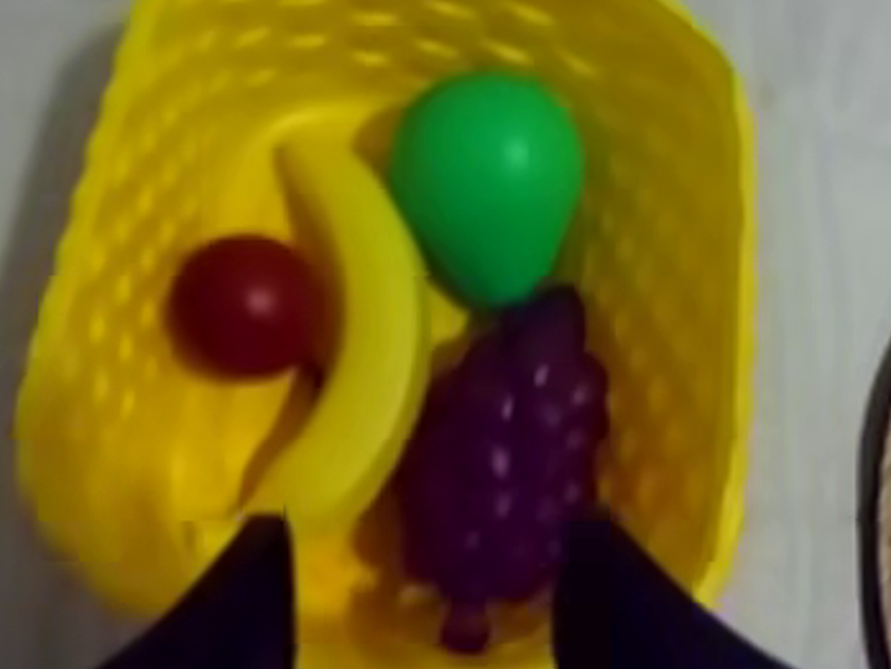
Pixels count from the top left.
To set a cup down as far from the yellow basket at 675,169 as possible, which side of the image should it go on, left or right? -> Left.
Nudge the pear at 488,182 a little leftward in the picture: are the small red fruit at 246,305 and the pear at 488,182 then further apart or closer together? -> Closer together.
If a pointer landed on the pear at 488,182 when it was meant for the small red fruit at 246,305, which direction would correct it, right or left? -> Left.
